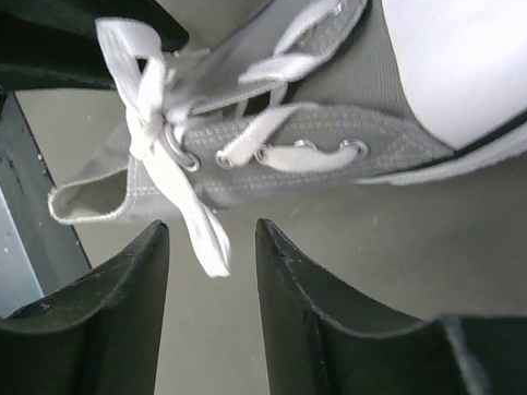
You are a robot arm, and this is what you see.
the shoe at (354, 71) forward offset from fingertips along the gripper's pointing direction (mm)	31
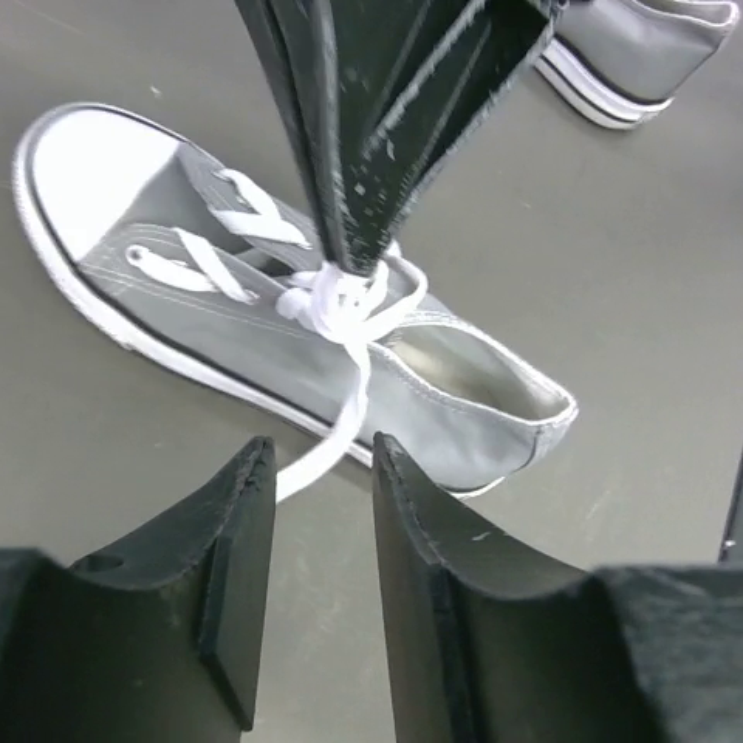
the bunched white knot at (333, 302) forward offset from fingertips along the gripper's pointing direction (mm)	75
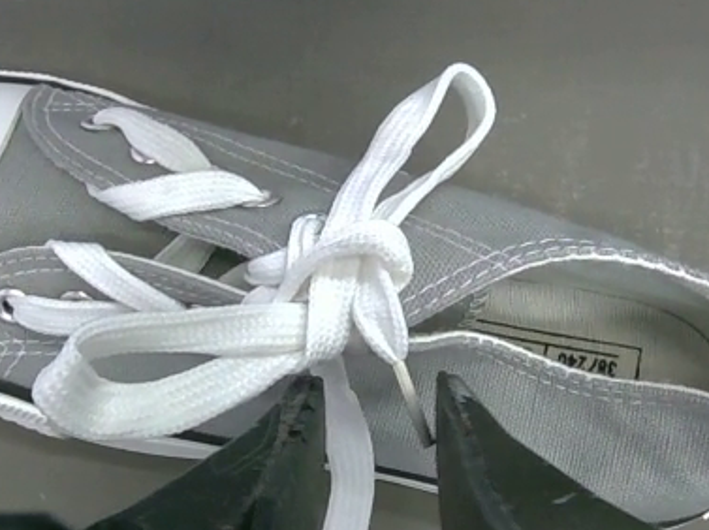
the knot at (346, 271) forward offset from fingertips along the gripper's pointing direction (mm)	13
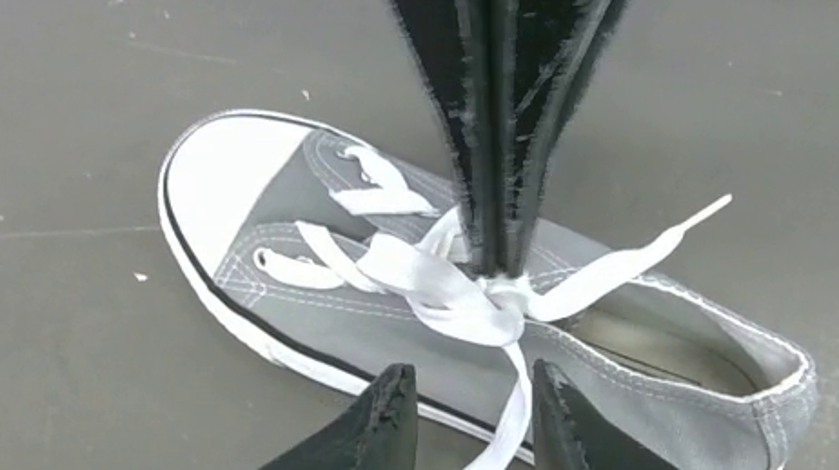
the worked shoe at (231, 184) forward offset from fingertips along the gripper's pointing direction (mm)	122
